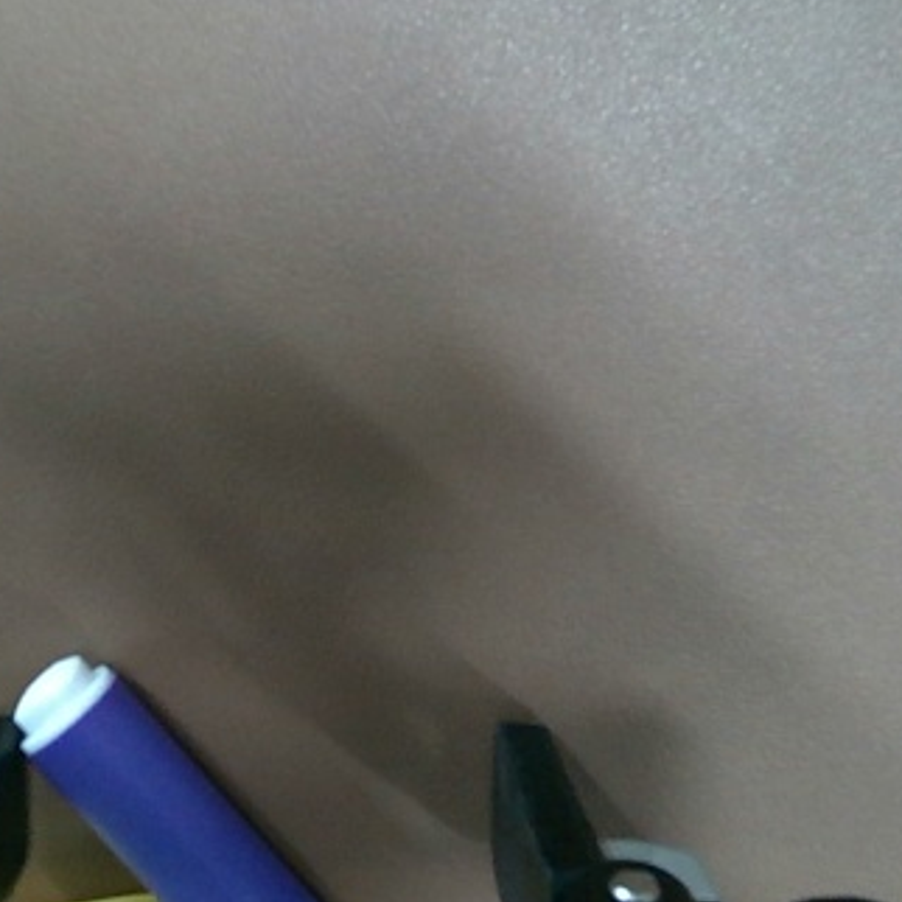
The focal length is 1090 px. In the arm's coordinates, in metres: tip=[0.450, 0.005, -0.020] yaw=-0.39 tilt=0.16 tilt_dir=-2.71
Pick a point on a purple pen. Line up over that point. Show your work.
Purple pen: at (219, 855)
Where the gripper would land: (257, 769)
Offset right in the image ≈ -0.003 m
Offset up in the image ≈ -0.001 m
Image right, in the arm's axes = (cos(yaw), sin(yaw)) = (cos(-0.39), sin(-0.39)) = (0.925, -0.380)
Image up, in the arm's axes = (-sin(yaw), cos(yaw)) = (0.380, 0.925)
Move = offset right · image right + offset up · image up = -0.003 · (0.925, -0.380) + (-0.001) · (0.380, 0.925) = (-0.003, 0.000) m
Target = tip + move = (0.450, 0.005) + (-0.003, 0.000) = (0.447, 0.005) m
Length of the move = √((-0.003)² + 0.000²) = 0.003 m
Already lined up (within 0.02 m)? 0.003 < 0.02, so yes
